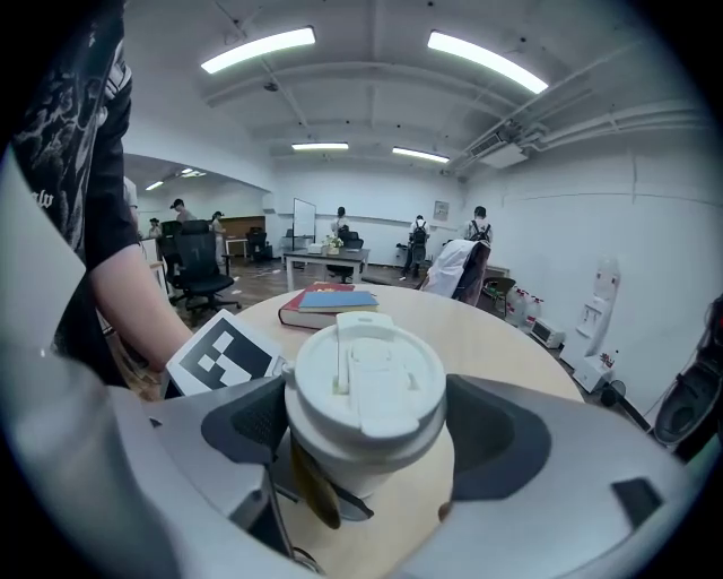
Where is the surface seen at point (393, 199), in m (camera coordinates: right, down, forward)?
(0.857, -2.718, 4.635)

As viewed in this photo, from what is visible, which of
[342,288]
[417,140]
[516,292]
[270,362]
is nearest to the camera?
[270,362]

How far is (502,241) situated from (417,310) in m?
3.794

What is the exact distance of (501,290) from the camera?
2.432 meters

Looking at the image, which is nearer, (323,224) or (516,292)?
(516,292)

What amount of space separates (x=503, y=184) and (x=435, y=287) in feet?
13.232

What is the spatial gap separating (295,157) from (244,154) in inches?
62.56

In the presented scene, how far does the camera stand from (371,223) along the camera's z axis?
193.13 inches

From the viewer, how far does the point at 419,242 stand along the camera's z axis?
11.605ft

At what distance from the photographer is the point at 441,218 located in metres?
4.714

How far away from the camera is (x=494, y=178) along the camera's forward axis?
3.099 meters

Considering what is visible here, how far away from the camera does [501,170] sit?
2.834 metres

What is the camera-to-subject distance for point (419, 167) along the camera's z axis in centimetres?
425.1

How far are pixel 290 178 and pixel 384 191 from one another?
117.49 inches

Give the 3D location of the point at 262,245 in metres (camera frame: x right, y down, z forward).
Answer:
(-2.851, -1.283, 4.278)

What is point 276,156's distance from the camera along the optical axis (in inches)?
156.91

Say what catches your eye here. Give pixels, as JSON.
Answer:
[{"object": "lid", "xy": [364, 379]}]

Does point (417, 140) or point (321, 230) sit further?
point (321, 230)
